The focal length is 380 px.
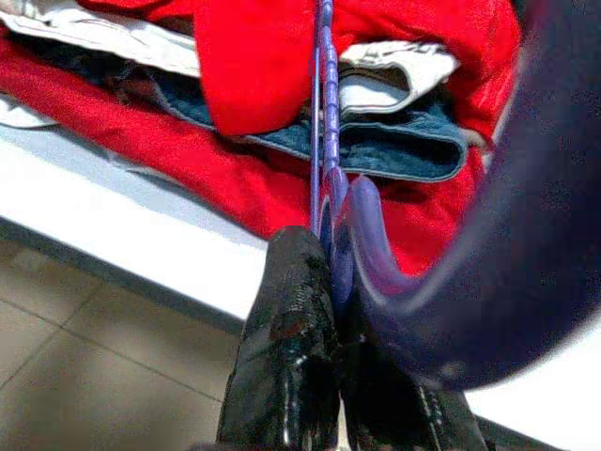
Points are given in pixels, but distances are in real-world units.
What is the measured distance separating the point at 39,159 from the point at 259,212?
0.426 ft

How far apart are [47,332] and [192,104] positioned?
0.828 meters

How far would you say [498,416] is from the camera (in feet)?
0.448

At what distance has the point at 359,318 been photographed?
65mm

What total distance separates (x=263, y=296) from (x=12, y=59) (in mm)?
238

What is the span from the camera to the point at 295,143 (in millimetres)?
198

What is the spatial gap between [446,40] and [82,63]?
0.705 feet

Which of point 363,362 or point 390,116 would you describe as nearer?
point 363,362

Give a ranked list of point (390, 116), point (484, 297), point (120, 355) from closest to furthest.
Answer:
1. point (484, 297)
2. point (390, 116)
3. point (120, 355)

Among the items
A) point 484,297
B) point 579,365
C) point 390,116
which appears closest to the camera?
point 484,297

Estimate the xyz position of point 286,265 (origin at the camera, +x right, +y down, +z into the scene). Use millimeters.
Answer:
(-2, 8, 70)

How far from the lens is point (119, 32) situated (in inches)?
7.85

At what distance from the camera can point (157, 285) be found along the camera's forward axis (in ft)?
0.582

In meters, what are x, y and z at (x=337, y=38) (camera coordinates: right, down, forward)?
(0.023, -0.105, 0.216)

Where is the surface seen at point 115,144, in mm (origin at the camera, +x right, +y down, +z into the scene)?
(-99, -42, 203)

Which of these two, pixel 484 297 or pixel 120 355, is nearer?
pixel 484 297

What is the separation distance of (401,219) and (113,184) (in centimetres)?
16.1

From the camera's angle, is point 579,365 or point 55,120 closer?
point 579,365

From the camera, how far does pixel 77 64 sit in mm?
223

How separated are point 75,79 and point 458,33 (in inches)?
8.85

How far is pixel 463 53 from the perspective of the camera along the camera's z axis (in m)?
0.220

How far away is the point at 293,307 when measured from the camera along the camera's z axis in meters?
0.061

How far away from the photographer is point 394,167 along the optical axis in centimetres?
19.6
